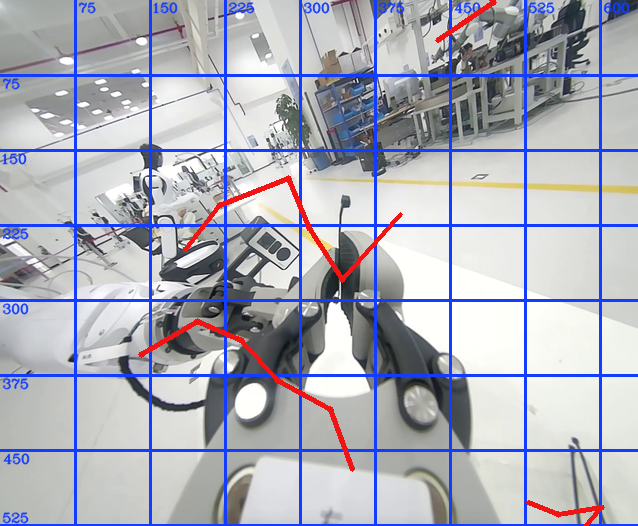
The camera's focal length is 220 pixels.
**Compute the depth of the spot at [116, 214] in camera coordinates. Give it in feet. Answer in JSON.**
{"result_ft": 16.6}

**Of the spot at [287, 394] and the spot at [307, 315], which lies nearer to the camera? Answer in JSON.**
{"result": "spot at [287, 394]"}

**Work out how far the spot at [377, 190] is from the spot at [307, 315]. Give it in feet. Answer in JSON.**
{"result_ft": 10.0}

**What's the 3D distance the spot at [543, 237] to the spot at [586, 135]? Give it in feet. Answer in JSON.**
{"result_ft": 5.6}

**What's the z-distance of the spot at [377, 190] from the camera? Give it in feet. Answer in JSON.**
{"result_ft": 9.8}

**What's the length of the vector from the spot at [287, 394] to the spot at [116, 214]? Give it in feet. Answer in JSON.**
{"result_ft": 23.5}

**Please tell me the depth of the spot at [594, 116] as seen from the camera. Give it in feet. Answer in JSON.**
{"result_ft": 7.9}

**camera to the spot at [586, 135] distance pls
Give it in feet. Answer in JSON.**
{"result_ft": 7.0}

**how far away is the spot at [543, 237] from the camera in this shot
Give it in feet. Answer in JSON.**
{"result_ft": 4.4}

